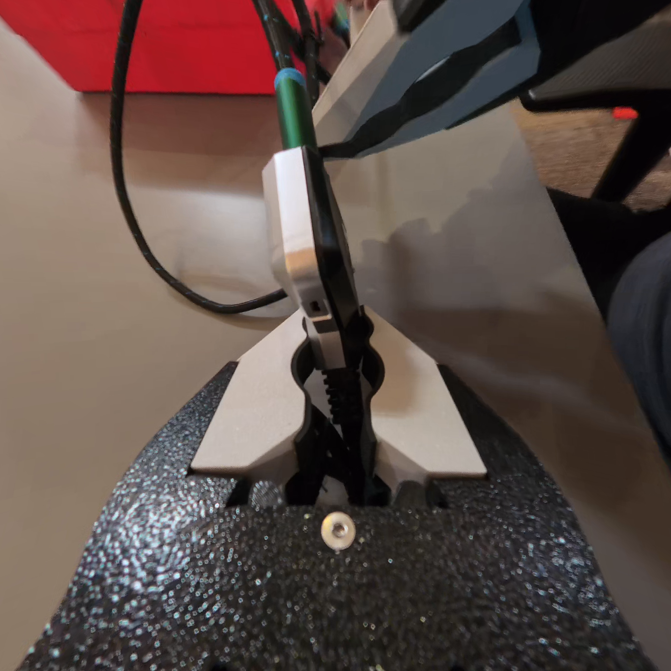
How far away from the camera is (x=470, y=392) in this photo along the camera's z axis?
8.4 centimetres

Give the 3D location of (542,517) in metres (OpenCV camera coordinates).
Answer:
(0.041, 0.036, 0.055)

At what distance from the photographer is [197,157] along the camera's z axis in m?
0.254

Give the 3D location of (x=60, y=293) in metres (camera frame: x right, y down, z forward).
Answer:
(-0.211, -0.033, 0.216)

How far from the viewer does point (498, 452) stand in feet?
0.220

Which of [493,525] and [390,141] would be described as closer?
[493,525]

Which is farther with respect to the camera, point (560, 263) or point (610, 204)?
point (610, 204)

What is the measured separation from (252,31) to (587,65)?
0.300 m

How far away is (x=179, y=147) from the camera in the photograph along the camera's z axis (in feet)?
0.859

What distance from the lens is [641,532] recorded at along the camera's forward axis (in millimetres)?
127

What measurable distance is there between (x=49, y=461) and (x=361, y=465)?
19.3 centimetres

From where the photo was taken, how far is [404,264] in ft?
0.628

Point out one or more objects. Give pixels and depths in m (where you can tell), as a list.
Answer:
- HDMI switch (297,225): 0.068 m
- chair (617,72): 0.250 m
- beige table (72,327): 0.203 m
- green plug (294,108): 0.083 m
- black cable (120,181)
- red box (163,47): 0.247 m

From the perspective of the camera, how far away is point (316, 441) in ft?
0.422

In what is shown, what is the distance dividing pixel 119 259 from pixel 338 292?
0.228m

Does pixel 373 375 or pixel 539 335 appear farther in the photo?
pixel 539 335

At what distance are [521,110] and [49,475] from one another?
5.679 ft

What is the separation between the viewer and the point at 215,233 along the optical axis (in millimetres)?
220
